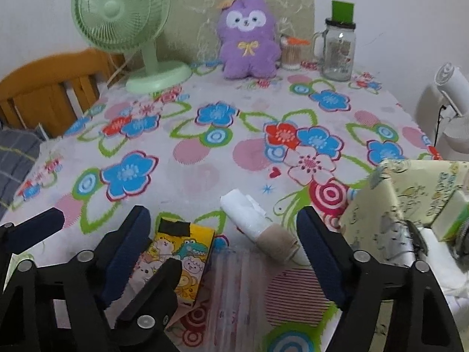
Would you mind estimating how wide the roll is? 26 mm
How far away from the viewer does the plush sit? 463 mm
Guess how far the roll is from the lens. 200 mm
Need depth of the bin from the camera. 123 mm
